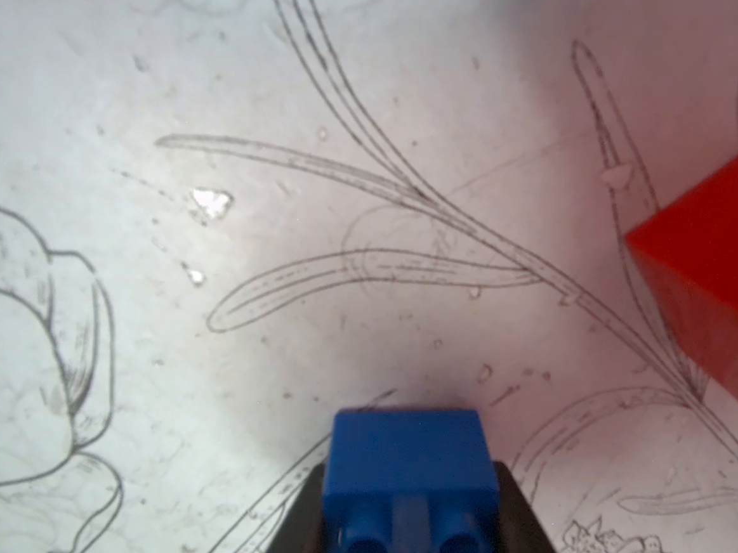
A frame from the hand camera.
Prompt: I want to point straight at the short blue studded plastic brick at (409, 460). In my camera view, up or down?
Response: Up

